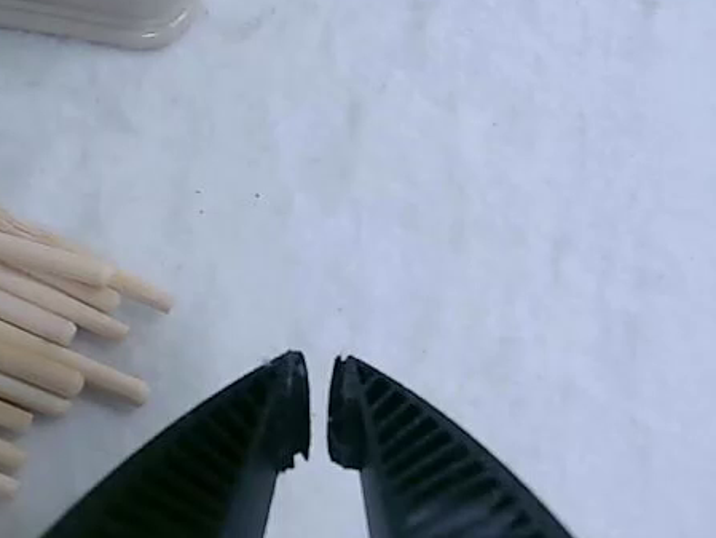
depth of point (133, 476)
9.9 centimeters
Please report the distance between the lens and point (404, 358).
19.2 centimeters
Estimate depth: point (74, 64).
20.2 centimeters
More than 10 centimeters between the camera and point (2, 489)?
Yes
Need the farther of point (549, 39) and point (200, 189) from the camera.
Point (549, 39)
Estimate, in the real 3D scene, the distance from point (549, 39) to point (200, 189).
14.2 centimeters
